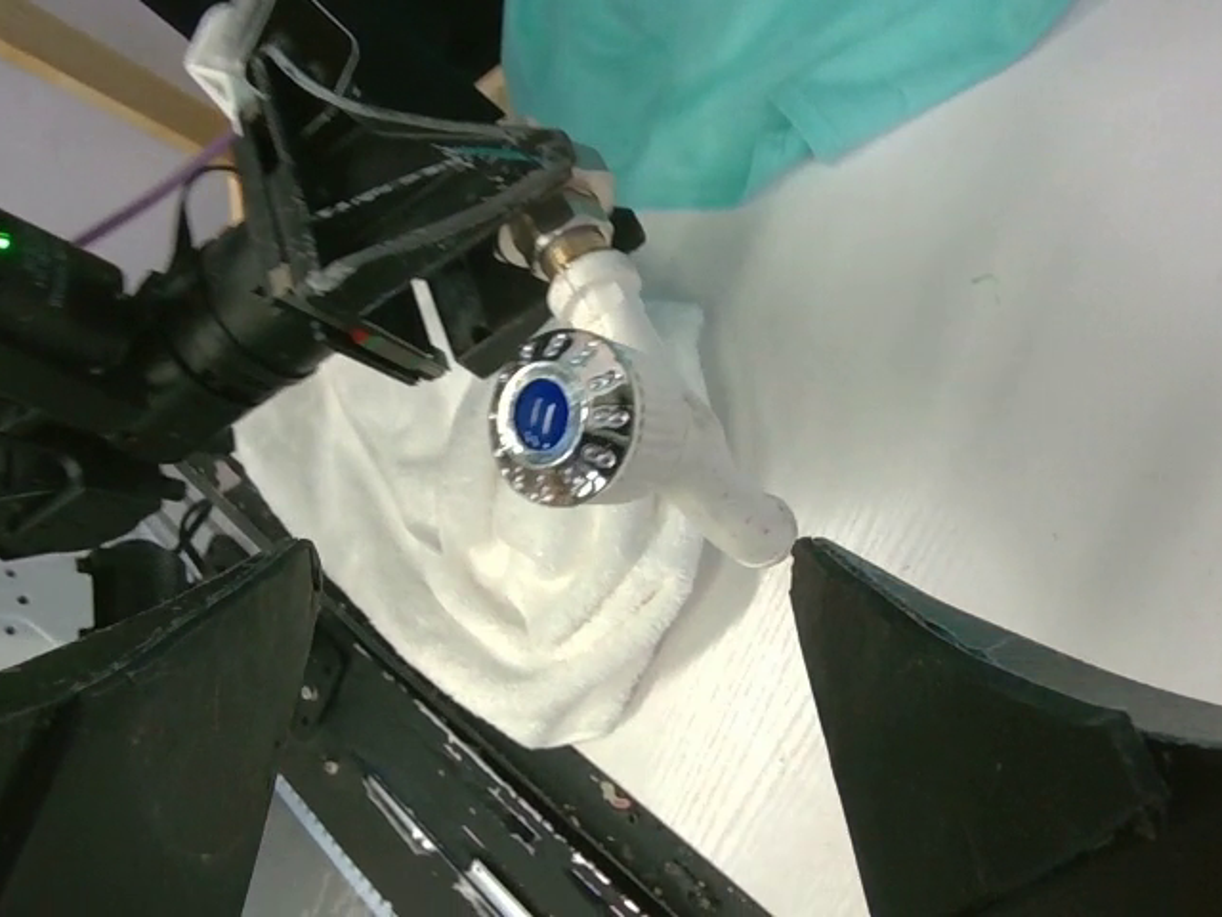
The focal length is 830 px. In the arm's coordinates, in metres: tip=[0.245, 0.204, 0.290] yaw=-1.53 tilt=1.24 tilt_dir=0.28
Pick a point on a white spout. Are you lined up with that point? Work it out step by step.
White spout: at (711, 484)
Going straight down, the gripper lands at: (913, 638)
Offset right in the picture: about 0.004 m
Offset up in the picture: about 0.025 m
Picture right, in the arm's axes = (cos(yaw), sin(yaw)) = (cos(-1.53), sin(-1.53)) = (0.041, -0.999)
Picture up, in the arm's axes = (-sin(yaw), cos(yaw)) = (0.999, 0.041)
Move = offset right * picture right + offset up * picture up = 0.004 * (0.041, -0.999) + 0.025 * (0.999, 0.041) = (0.025, -0.003) m
New position = tip + move = (0.245, 0.204) + (0.025, -0.003) = (0.270, 0.201) m
Length of the move = sqrt(0.025^2 + (-0.003)^2) = 0.025 m
Lined up (within 0.02 m)? 0.025 >= 0.02, so no
